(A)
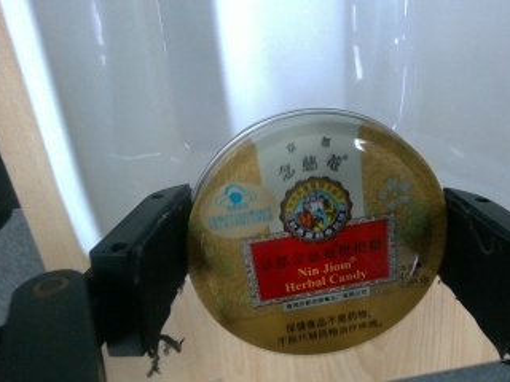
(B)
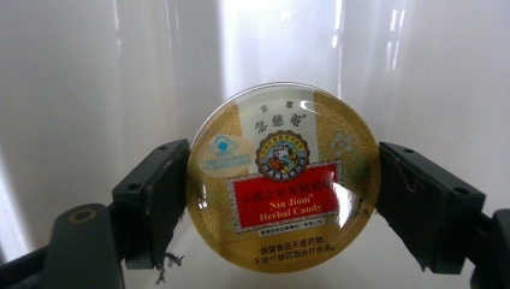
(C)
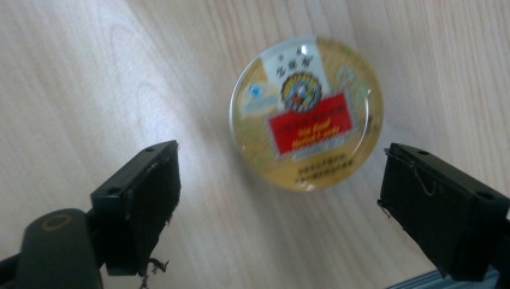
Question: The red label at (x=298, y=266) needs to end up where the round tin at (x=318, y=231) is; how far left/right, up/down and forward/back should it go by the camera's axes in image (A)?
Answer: right by 0 centimeters, up by 1 centimeter and back by 0 centimeters

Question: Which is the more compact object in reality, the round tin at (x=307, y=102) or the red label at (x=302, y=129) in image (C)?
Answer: the red label

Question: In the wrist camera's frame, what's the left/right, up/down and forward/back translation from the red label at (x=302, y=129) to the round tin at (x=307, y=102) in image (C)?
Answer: right by 0 centimeters, up by 1 centimeter and back by 0 centimeters

